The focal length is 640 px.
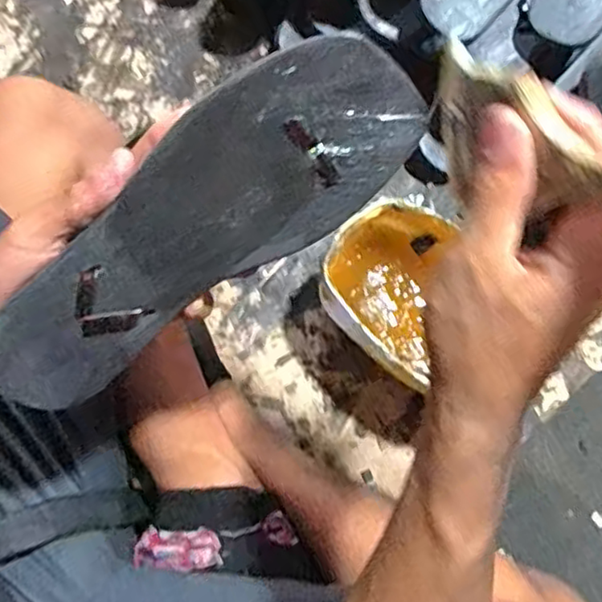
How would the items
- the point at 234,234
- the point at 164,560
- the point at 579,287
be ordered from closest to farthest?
the point at 579,287 → the point at 234,234 → the point at 164,560

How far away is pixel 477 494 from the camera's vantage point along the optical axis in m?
0.28

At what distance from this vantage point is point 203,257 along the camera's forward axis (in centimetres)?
32.5

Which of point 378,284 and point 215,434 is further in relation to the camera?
point 378,284

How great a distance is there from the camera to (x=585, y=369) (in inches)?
24.79

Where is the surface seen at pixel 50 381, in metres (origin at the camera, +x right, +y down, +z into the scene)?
(-0.123, 0.035, 0.337)

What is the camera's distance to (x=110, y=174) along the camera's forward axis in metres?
0.30

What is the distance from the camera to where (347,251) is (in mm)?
619

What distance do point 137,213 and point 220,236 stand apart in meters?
0.04

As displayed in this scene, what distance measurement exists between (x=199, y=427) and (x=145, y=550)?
0.311 feet

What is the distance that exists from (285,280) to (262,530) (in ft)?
0.77

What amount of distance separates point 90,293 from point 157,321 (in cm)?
3.5

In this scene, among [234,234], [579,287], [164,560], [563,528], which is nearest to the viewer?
[579,287]

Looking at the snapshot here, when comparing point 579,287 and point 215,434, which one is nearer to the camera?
point 579,287

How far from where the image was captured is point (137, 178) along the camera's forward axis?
301 mm

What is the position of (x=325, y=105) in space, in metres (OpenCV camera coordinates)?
(0.012, -0.095, 0.291)

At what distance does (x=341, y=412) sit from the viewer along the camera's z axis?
0.63 meters

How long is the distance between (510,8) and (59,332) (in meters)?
0.47

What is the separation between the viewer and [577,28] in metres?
0.50

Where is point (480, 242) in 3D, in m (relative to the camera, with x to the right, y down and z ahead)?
(0.076, -0.027, 0.262)

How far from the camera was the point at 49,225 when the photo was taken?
0.31 m

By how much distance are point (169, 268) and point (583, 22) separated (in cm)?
41.8

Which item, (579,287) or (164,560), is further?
(164,560)
